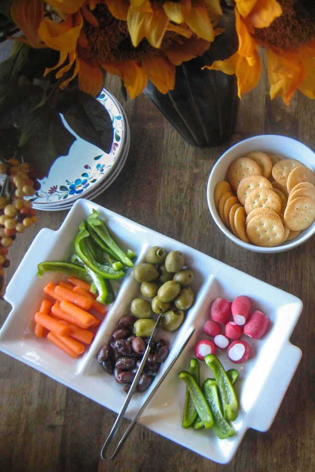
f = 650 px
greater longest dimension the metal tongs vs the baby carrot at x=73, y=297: the metal tongs
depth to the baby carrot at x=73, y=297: 81.0 cm
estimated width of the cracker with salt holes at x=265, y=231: 4.5 cm
